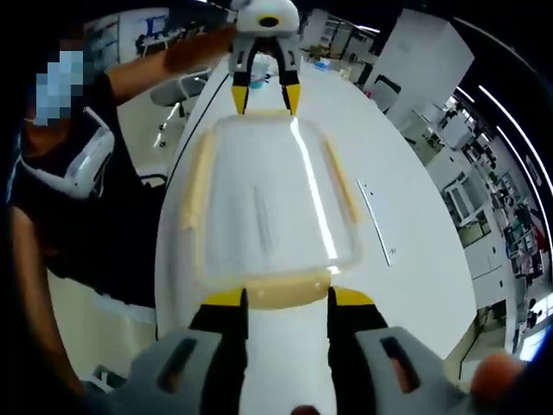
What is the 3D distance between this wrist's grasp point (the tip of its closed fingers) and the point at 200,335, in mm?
87

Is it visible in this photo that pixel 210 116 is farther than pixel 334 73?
No

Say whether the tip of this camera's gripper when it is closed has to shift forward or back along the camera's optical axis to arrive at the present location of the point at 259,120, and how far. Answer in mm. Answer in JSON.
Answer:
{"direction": "forward", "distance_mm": 90}

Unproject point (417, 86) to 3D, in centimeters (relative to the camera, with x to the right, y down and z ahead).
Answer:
(196.4, -184.7, 168.2)

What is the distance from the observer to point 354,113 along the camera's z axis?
896 mm

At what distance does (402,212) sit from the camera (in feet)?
1.827

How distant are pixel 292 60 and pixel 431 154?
174.02 inches

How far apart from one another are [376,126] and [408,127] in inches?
84.95

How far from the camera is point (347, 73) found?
1.317m

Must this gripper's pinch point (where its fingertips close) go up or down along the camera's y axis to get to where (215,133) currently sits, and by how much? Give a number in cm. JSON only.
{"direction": "up", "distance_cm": 15.0}

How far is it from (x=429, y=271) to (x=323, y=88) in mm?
1196

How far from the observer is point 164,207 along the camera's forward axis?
36.8 cm

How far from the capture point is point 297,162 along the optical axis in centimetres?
21.7

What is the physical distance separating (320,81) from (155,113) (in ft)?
6.508

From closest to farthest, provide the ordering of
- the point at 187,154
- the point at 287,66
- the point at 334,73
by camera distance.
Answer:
the point at 287,66 → the point at 187,154 → the point at 334,73

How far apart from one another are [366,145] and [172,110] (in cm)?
223.1

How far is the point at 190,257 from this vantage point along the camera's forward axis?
33.2 cm

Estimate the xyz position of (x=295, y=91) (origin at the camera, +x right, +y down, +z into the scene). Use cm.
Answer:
(1.3, -16.3, 21.1)

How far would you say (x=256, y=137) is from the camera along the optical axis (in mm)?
214

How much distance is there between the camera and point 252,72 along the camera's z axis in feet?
2.275

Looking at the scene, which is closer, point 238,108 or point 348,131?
point 238,108

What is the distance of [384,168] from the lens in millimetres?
666

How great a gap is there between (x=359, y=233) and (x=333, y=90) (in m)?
1.092

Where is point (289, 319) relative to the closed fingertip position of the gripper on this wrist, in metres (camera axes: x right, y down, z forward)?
(-0.005, 0.162, 0.189)

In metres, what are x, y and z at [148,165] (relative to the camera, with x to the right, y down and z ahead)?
(-1.248, -0.404, 1.270)

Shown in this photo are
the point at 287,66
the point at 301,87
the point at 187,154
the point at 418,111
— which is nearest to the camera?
the point at 287,66

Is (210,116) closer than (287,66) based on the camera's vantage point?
No
